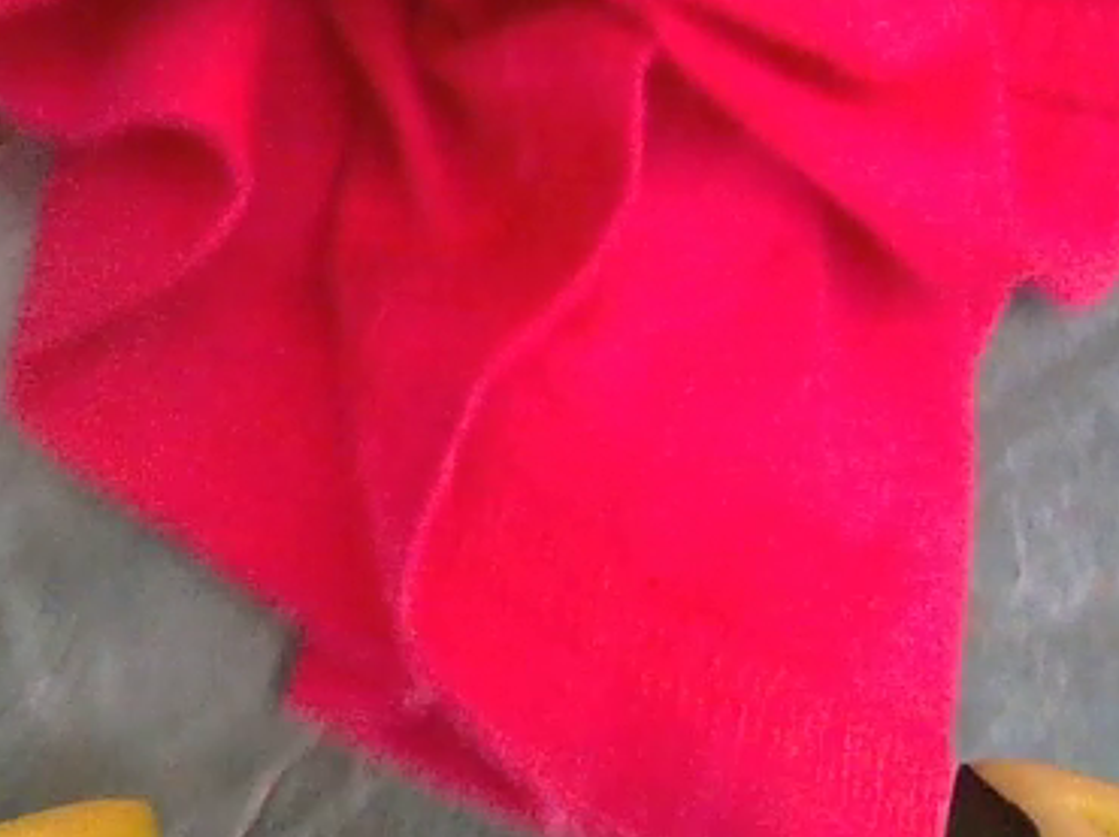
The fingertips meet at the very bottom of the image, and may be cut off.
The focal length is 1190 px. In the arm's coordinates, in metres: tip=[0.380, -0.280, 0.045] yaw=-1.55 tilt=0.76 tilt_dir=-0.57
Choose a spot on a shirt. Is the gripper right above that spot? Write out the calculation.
Shirt: at (642, 536)
Going straight down, the gripper lands at: (443, 783)
Gap right in the picture ≈ 0.017 m
Gap up in the picture ≈ 0.024 m
Picture right, in the arm's axes = (cos(yaw), sin(yaw)) = (cos(-1.55), sin(-1.55)) = (0.021, -1.000)
Picture up, in the arm's axes = (-sin(yaw), cos(yaw)) = (1.000, 0.021)
Move = gap right × picture right + gap up × picture up = 0.017 × (0.021, -1.000) + 0.024 × (1.000, 0.021) = (0.024, -0.016) m
Goal = tip + move = (0.380, -0.280) + (0.024, -0.016) = (0.404, -0.296) m
Distance to move = √(0.024² + (-0.016)²) = 0.029 m
Lined up (within 0.02 m)? 0.029 ≥ 0.02, so no
